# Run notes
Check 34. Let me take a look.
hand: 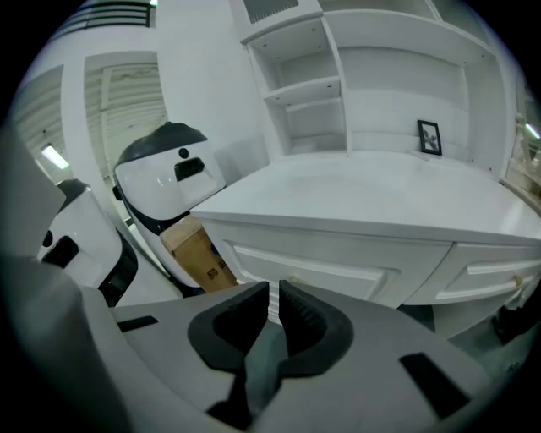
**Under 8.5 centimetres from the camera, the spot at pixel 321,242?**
no

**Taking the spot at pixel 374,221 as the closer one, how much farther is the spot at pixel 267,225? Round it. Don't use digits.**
six centimetres

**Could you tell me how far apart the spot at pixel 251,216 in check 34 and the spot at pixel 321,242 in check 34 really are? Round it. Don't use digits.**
nine centimetres

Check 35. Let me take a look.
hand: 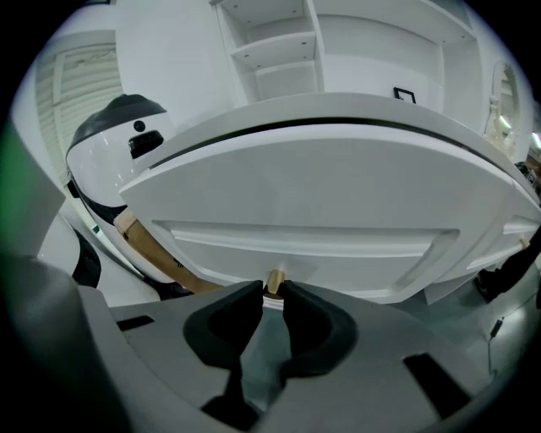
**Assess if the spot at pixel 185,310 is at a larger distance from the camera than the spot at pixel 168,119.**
no

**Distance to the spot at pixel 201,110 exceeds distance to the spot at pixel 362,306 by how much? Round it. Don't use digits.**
fifty-one centimetres

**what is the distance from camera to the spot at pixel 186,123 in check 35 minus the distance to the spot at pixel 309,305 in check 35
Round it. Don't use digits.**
fifty-one centimetres

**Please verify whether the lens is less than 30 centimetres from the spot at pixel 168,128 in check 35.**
no

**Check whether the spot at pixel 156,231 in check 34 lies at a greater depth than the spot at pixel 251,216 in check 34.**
yes

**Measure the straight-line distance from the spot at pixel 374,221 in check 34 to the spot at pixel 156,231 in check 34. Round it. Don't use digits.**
seventy-four centimetres

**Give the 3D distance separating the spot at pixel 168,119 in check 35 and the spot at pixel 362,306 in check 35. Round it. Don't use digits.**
eighty-nine centimetres

